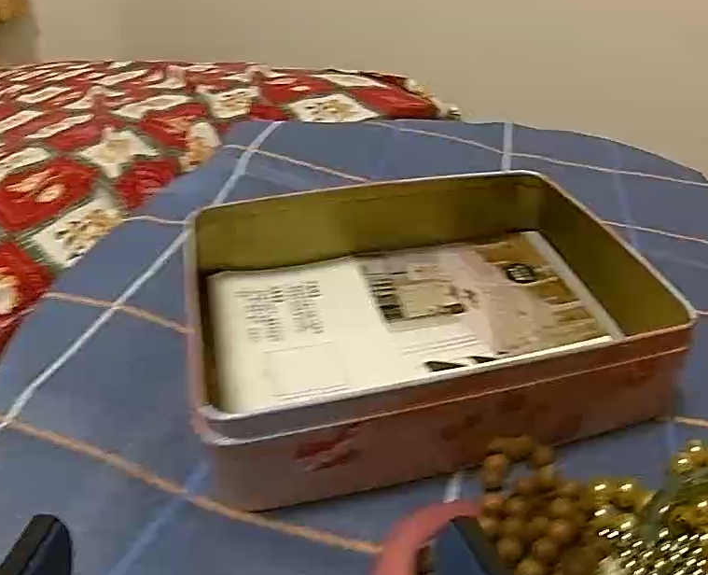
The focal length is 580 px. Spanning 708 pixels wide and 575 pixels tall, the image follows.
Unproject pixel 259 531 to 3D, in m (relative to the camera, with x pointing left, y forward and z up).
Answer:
(0.031, 0.183, -0.083)

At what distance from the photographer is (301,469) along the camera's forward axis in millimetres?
183

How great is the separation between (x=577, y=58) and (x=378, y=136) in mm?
1107

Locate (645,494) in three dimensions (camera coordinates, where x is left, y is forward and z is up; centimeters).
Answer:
(-11.3, 18.6, -7.1)

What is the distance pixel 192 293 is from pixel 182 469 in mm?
69

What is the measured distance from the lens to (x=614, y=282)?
10.55 inches

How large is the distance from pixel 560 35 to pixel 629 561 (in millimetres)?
1422

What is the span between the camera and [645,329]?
24.7 cm

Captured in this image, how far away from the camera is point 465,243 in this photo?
0.341m

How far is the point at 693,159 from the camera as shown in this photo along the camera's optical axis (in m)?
1.226

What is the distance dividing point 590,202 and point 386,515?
29.9 centimetres

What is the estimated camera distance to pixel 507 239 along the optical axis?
1.122 ft

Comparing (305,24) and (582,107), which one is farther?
(305,24)

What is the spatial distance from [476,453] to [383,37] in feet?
5.298

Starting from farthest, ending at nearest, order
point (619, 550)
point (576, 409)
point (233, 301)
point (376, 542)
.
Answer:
point (233, 301) → point (576, 409) → point (376, 542) → point (619, 550)

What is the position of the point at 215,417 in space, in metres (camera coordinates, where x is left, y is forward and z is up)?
(0.041, 0.167, -0.039)

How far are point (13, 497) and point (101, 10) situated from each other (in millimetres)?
2589

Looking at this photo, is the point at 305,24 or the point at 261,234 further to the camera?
the point at 305,24

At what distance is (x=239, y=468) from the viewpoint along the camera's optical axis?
0.581 ft

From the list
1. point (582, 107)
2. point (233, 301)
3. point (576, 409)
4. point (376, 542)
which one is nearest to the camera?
point (376, 542)

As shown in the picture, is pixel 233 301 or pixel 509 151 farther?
pixel 509 151

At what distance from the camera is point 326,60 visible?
177.0 cm

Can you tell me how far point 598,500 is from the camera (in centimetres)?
18.6
